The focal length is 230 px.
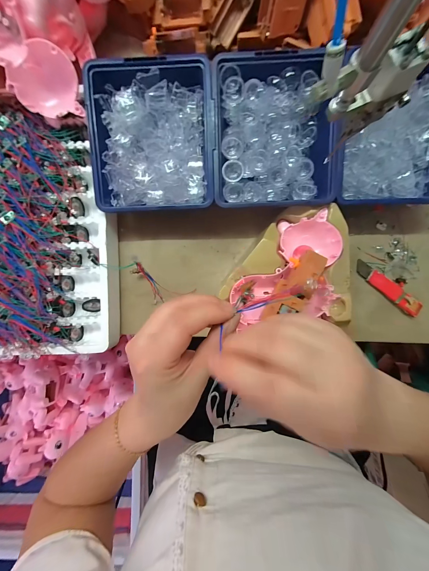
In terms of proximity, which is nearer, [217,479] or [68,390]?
[217,479]

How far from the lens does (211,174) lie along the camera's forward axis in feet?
0.879

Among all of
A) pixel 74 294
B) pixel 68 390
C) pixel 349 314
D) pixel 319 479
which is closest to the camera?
pixel 319 479

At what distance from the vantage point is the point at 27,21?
234mm

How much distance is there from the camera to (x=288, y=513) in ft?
0.570

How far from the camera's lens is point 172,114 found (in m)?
0.275

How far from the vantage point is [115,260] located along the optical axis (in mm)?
314

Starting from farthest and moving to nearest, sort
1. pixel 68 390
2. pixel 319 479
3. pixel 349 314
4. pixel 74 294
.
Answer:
pixel 68 390 > pixel 74 294 > pixel 349 314 > pixel 319 479

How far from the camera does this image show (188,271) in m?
0.328

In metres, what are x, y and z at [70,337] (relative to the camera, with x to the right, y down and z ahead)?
(-0.190, 0.069, 0.303)

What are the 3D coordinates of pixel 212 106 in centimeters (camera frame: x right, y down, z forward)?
(-0.2, -20.3, 25.9)

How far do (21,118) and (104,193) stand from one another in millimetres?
140

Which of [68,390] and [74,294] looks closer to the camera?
[74,294]

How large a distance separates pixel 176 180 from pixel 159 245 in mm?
92

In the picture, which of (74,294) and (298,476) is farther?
(74,294)

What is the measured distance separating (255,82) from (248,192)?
0.382 feet

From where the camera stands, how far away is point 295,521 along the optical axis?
0.553 ft

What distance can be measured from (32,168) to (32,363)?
0.669m

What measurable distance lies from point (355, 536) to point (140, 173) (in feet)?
1.239

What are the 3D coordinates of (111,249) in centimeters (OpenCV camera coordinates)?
(-13.7, -4.8, 30.4)

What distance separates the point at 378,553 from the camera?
0.151 m

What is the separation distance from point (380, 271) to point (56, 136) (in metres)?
0.468

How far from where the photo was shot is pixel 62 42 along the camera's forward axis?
0.276 metres
